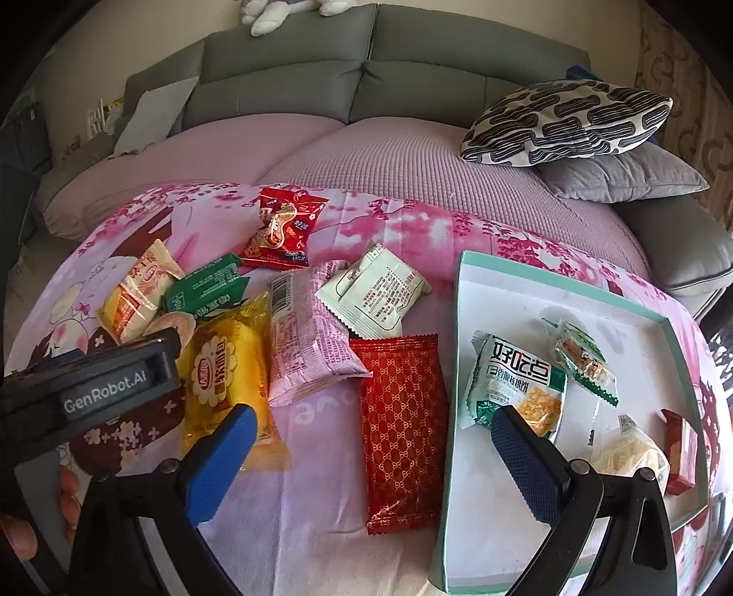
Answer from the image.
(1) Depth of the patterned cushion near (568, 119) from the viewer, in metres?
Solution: approximately 0.270 metres
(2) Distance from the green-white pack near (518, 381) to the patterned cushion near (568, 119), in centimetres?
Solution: approximately 43.6 centimetres
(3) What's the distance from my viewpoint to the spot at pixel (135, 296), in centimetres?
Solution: approximately 17.5 centimetres
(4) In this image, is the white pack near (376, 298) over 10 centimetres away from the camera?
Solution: yes
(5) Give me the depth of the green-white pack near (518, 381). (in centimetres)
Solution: approximately 14.7 centimetres
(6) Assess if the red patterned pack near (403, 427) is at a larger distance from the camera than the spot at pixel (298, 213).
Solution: no
